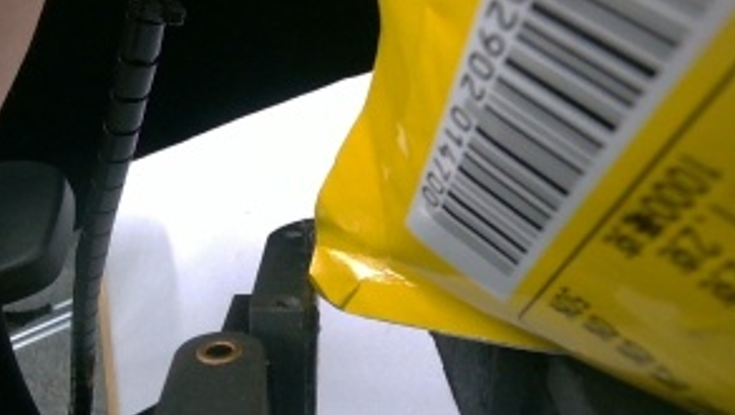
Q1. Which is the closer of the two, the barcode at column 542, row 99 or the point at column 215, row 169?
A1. The barcode at column 542, row 99 is closer to the camera.

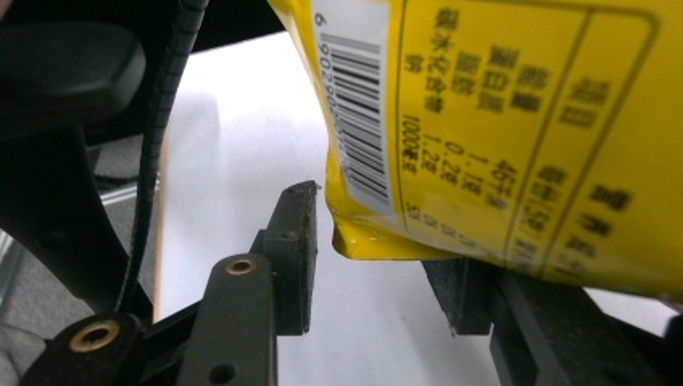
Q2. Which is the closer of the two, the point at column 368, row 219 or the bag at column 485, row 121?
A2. The bag at column 485, row 121 is closer to the camera.

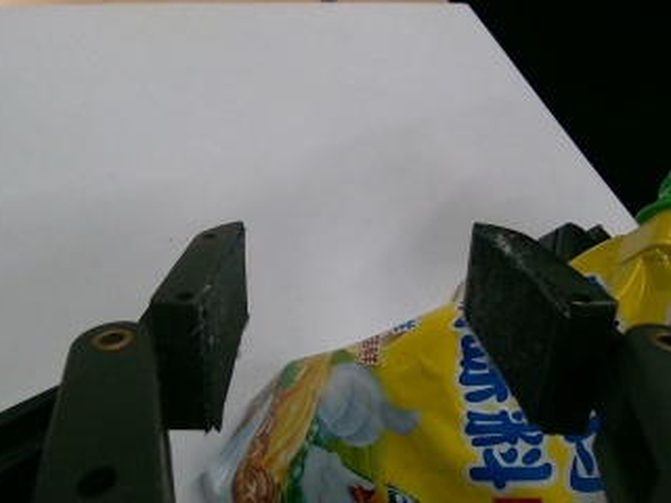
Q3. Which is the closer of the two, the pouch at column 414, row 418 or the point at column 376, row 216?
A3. The pouch at column 414, row 418 is closer to the camera.

